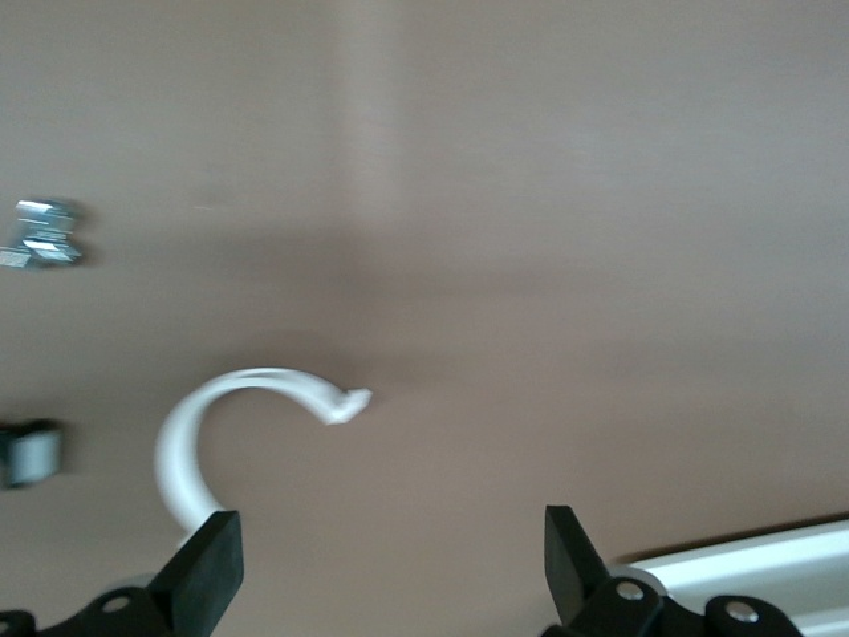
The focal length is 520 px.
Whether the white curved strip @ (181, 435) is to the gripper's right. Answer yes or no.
No.
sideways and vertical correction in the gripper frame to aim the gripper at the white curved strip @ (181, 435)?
Left by 192 millimetres, down by 51 millimetres.
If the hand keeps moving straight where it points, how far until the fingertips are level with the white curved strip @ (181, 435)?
248 millimetres.
